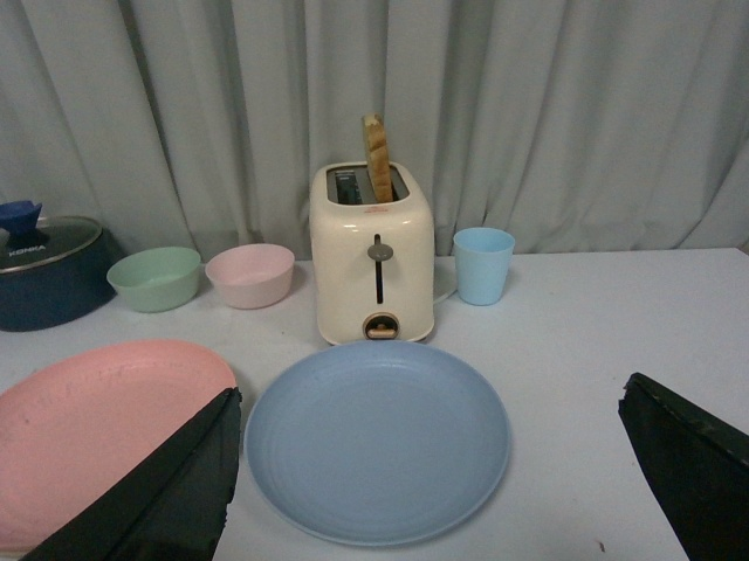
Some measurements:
(1) If the gripper's fingertips can go 800 mm, is the blue plate located at (378, 438) too far away to reach in a straight line? Yes or no?
Solution: No.
(2) Is the gripper horizontally offset to the right of the toaster? Yes or no?
Solution: Yes.
(3) Hey, if I nudge the gripper 430 mm forward, are the fingertips going to end up past the toaster? Yes or no?
Solution: Yes.
(4) For moving the toaster to the blue plate located at (378, 438), state the direction in the image: up or down.
Solution: Down.
